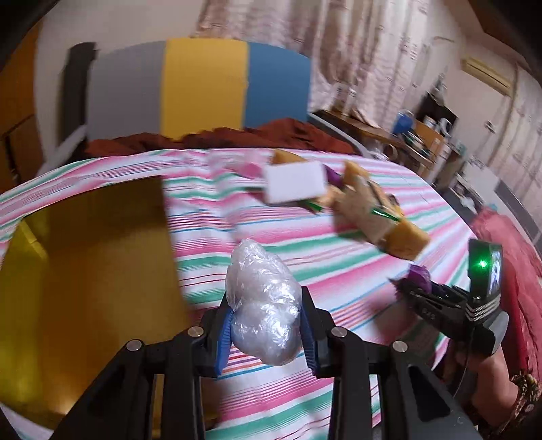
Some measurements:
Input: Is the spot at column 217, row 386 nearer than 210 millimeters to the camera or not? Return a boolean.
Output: true
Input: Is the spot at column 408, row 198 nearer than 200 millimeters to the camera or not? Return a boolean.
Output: false
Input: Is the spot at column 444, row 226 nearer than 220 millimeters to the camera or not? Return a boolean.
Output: false
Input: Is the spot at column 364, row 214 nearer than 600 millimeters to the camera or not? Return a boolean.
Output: true
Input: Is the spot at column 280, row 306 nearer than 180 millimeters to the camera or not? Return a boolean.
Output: true
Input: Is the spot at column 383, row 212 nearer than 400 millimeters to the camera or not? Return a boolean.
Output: true
